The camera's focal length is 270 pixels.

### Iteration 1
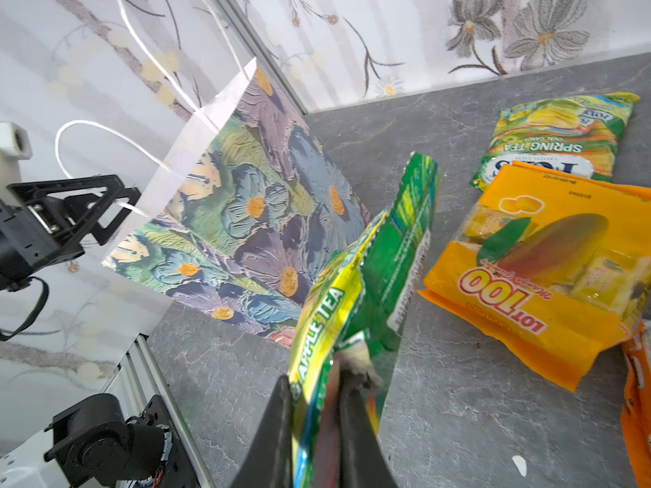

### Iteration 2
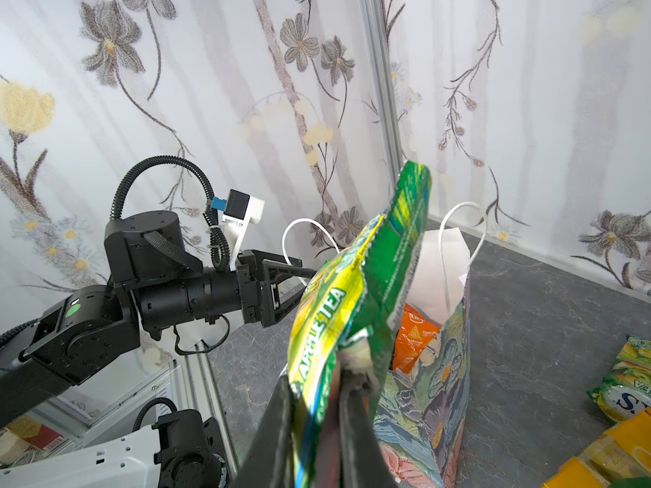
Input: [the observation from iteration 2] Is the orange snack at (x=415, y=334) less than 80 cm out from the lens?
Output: yes
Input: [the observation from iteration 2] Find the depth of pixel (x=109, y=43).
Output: 44.2 cm
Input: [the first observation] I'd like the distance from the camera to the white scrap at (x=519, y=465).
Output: 23.6 cm
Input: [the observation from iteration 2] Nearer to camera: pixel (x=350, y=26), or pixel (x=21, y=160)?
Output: pixel (x=21, y=160)
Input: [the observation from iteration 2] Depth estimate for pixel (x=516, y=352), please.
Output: 49.5 cm
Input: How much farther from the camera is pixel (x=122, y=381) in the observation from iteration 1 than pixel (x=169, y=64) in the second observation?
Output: 10.4 cm
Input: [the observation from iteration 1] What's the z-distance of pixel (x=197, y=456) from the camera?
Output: 40.2 cm
